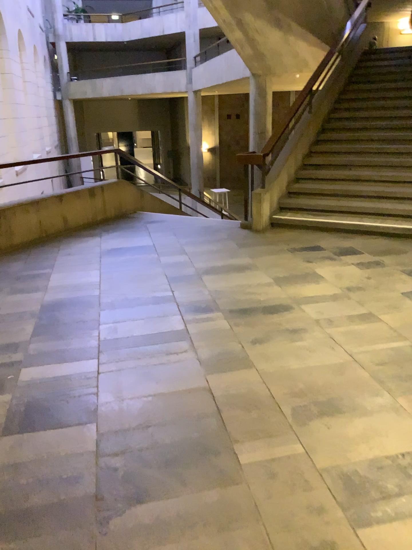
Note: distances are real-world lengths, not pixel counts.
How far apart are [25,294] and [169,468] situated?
2442 mm

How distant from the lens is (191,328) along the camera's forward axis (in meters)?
3.18

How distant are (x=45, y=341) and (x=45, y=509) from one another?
4.72ft

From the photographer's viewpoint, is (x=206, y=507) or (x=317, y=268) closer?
(x=206, y=507)

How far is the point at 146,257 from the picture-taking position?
4.73 m

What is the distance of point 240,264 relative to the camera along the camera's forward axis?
443 cm

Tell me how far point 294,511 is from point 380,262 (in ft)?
10.2

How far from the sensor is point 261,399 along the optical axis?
2.38 meters

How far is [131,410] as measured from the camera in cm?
233

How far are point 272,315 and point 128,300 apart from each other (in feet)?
3.82

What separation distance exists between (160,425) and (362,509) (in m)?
0.96

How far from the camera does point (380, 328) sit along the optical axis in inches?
121

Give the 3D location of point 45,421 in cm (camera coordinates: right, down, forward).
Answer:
(-79, 75, 226)

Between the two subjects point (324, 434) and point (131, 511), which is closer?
point (131, 511)

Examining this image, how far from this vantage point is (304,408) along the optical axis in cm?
230

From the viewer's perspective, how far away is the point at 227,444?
81.3 inches

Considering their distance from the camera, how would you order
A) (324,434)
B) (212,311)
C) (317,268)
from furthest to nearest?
(317,268), (212,311), (324,434)

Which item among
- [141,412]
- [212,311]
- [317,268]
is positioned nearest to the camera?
[141,412]

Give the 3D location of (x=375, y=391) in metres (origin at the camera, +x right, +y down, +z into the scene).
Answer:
(0.91, 0.65, 2.42)

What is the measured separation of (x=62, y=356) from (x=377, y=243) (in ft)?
11.8

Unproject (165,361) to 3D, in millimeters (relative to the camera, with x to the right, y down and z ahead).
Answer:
(-244, 563, 2787)

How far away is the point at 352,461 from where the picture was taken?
1945 mm

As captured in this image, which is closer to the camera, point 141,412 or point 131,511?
point 131,511
